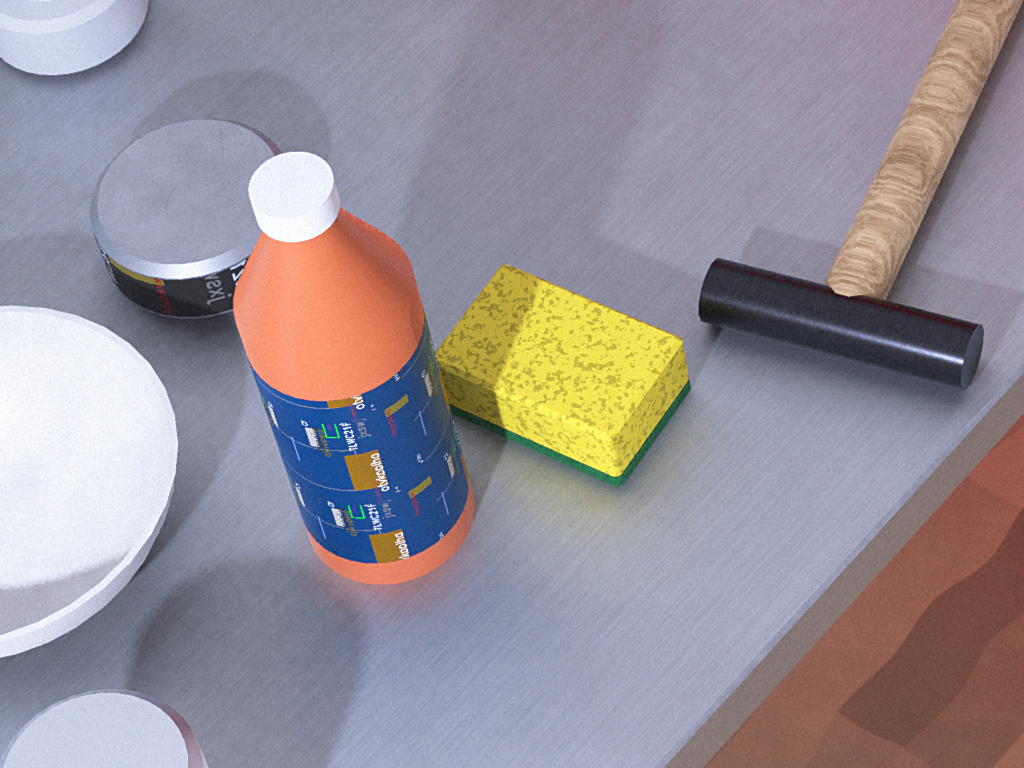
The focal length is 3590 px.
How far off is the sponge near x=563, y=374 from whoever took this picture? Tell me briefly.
The sponge near x=563, y=374 sits about 1.4 m away.
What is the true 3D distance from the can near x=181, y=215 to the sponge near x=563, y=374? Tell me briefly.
It comes to 0.2 m.
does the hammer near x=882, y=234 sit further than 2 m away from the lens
no
